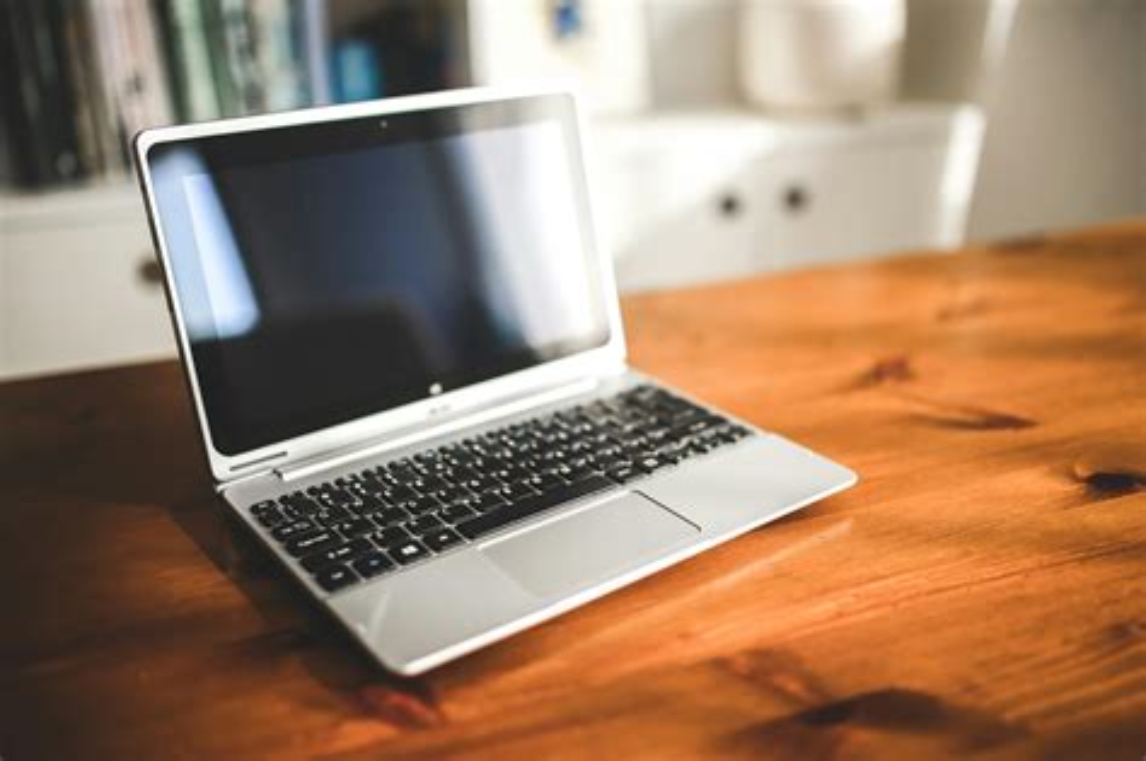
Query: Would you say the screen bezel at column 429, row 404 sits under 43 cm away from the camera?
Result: No
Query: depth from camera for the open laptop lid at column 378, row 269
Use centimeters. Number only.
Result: 81.4
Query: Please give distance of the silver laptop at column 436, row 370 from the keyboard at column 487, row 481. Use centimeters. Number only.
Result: 9.6
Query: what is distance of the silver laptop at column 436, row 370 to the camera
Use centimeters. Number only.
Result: 82.8
